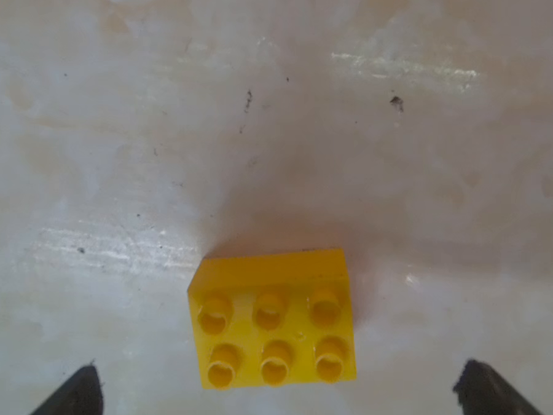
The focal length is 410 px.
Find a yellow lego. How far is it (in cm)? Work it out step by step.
Position in the image: (269, 305)
Endpoints: (193, 326), (351, 314)
Size in the image = √((351 - 193)² + (326 - 314)²) = 158 px
Actual size ≈ 4.6 cm
Depth = focal length × actual size / size in the image = 410 × 4.6 / 158 = 11.9 cm
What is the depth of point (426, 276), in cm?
13.7
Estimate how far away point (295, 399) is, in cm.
14.9
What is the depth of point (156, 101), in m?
0.130
